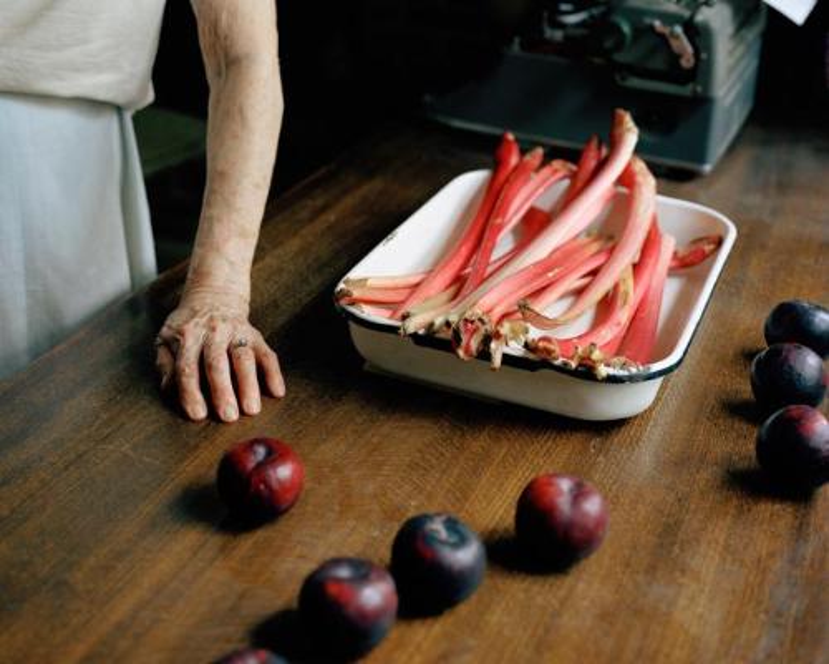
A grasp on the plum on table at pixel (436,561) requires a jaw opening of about 5.6 cm.
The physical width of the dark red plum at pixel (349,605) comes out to 5.6 cm.
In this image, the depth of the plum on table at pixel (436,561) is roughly 96.1 cm.
